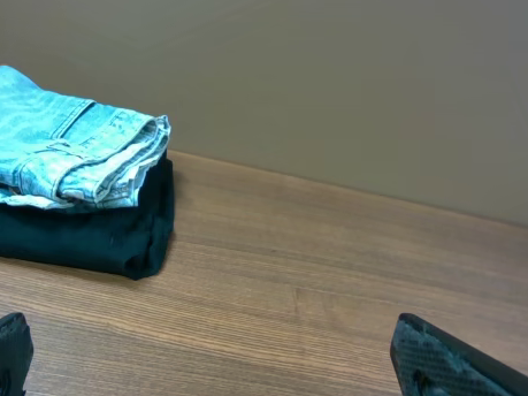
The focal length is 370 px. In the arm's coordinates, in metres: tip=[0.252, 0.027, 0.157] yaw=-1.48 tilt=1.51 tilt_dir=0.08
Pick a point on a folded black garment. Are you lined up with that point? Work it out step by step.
Folded black garment: pixel (77, 238)
Where the gripper would land if it went straight down: below the image
Offset right in the image ≈ -0.096 m
Offset up in the image ≈ 0.207 m
Image right, in the arm's axes = (cos(yaw), sin(yaw)) = (cos(-1.48), sin(-1.48)) = (0.091, -0.996)
Image up, in the arm's axes = (-sin(yaw), cos(yaw)) = (0.996, 0.091)
Move = offset right × image right + offset up × image up = -0.096 × (0.091, -0.996) + 0.207 × (0.996, 0.091) = (0.197, 0.114) m
Goal = tip + move = (0.252, 0.027) + (0.197, 0.114) = (0.449, 0.141) m
Length of the move = √(0.197² + 0.114²) = 0.228 m
Lined up (within 0.02 m)? 0.228 ≥ 0.02, so no
